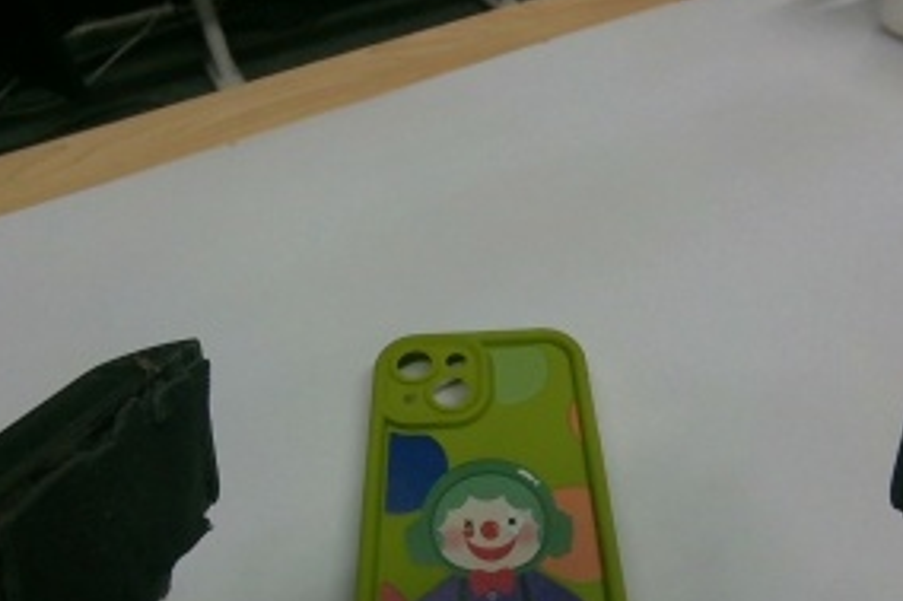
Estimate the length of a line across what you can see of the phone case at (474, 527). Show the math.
Physical size ≈ 7.3 cm
Endpoints: (364, 527), (612, 527)
Size in pixels = 612 − 364 = 248 px
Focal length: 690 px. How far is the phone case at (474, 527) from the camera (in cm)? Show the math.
Depth = focal length × physical size / size in pixels = 690 × 7.3 / 248 = 20.3 cm
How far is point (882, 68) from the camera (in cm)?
39.3
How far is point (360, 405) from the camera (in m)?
0.249
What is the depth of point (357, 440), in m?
0.240
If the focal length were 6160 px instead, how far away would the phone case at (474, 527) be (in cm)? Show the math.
Depth = focal length × physical size / size in pixels = 6160 × 7.3 / 248 = 181.3 cm
